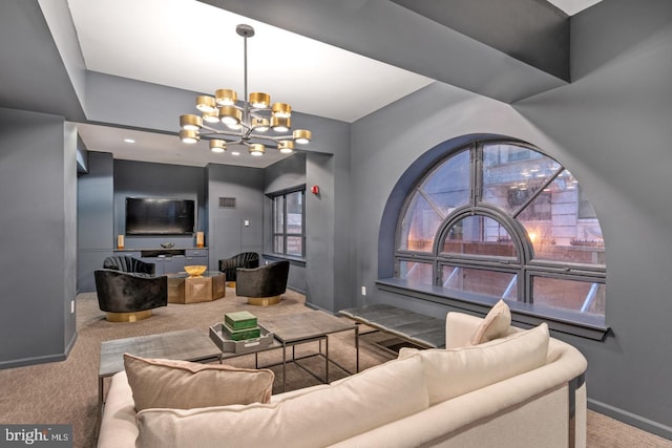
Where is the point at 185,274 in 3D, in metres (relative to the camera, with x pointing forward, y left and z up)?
(6.19, 2.76, -0.92)

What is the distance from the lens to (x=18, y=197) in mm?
3264

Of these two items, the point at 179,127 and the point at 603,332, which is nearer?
the point at 603,332

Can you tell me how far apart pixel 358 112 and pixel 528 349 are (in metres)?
3.74

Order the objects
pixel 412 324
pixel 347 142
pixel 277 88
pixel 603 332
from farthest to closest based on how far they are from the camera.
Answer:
pixel 347 142
pixel 277 88
pixel 412 324
pixel 603 332

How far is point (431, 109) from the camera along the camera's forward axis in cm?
375

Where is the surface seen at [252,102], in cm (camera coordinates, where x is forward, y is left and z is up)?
(271, 67, 97)

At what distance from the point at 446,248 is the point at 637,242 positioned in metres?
1.82

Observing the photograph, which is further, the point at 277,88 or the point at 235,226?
the point at 235,226

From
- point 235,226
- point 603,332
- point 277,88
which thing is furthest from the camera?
point 235,226

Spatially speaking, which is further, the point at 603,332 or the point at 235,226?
the point at 235,226

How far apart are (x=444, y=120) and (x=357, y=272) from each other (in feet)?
7.85

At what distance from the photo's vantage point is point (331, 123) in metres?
4.88

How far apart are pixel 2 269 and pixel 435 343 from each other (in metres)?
4.04

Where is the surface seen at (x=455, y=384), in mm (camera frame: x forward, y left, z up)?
(1364, -481, -648)

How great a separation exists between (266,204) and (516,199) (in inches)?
253

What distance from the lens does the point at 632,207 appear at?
7.50 ft

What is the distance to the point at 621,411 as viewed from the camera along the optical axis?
7.60ft

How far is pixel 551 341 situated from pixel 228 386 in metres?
1.77

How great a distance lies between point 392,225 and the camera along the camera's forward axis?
177 inches

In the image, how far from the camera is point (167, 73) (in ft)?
11.3

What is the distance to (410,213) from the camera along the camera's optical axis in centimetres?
446

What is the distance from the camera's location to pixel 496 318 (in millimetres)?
1929
